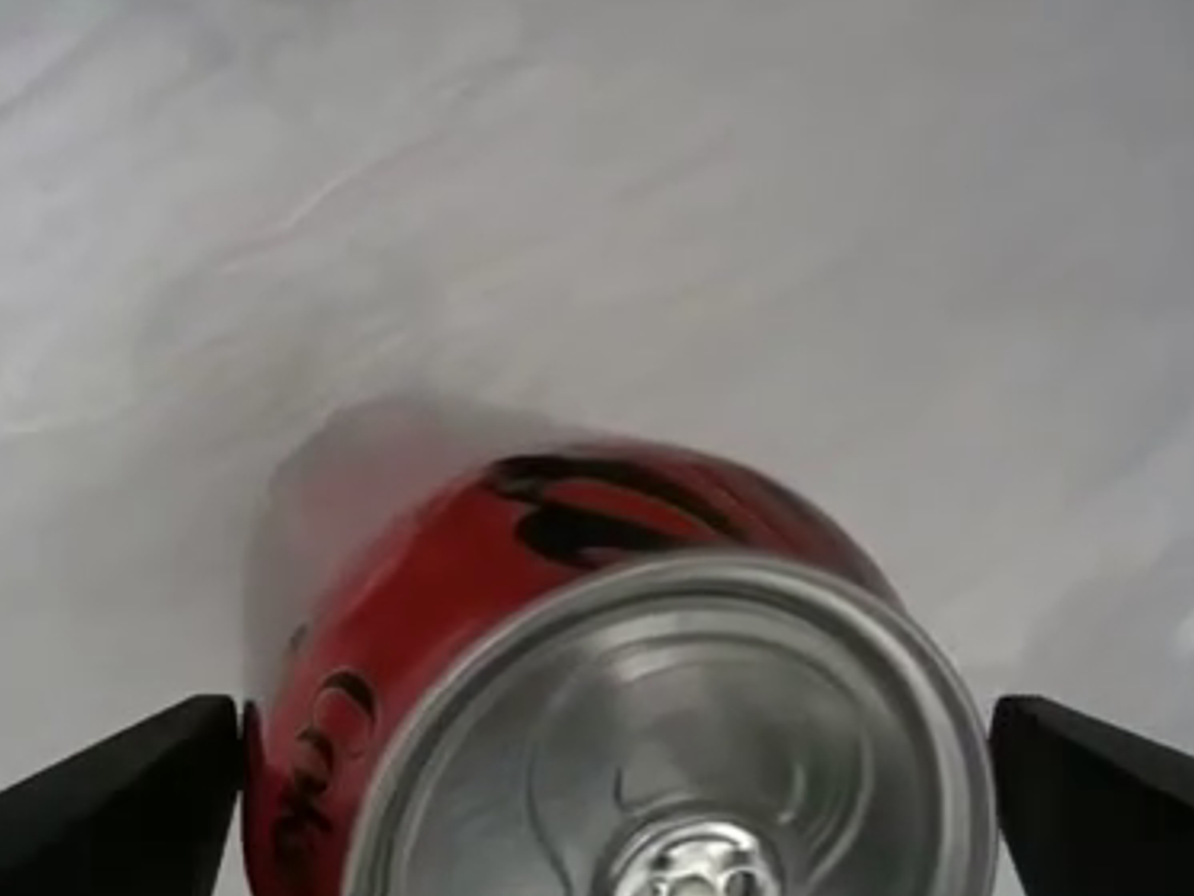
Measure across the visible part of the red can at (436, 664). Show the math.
True size ≈ 5.9 cm
Endpoints: (243, 829), (690, 450)
Apparent size = √((690 - 243)² + (829 - 450)²) = 586 px
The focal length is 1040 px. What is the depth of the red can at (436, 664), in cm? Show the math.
Distance = focal length · true size / apparent size = 1040 · 5.9 / 586 = 10.5 cm
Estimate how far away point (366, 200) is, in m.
0.18
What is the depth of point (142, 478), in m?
0.18
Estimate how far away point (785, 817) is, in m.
0.10
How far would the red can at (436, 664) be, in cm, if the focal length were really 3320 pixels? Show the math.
Distance = focal length · true size / apparent size = 3320 · 5.9 / 586 = 33.4 cm
